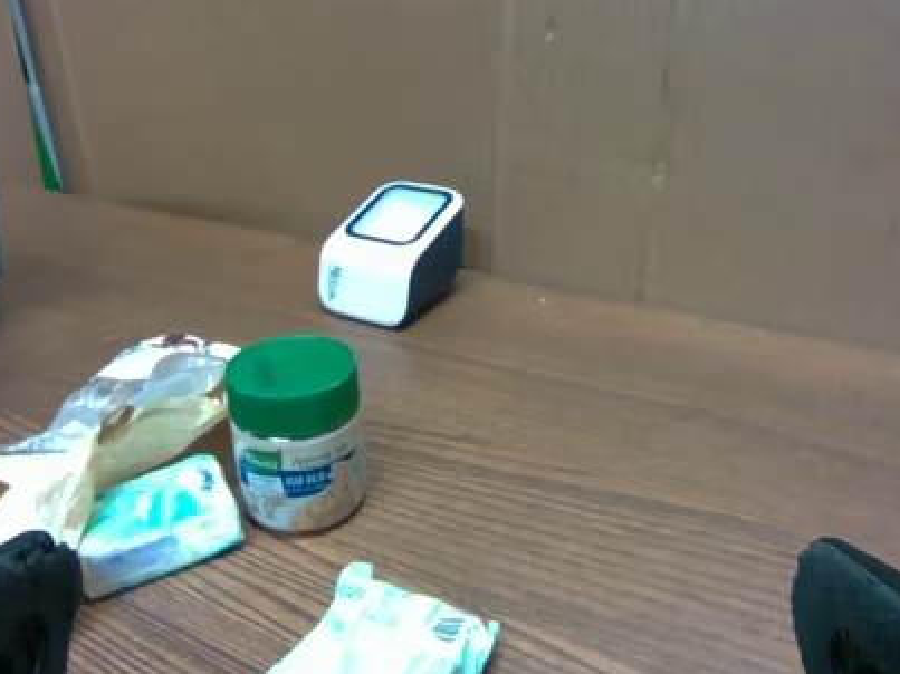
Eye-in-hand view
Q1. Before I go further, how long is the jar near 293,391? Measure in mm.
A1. My estimate is 98 mm.

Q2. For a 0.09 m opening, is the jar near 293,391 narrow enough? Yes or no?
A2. Yes

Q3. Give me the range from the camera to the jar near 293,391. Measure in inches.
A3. Close to 13.5 in.

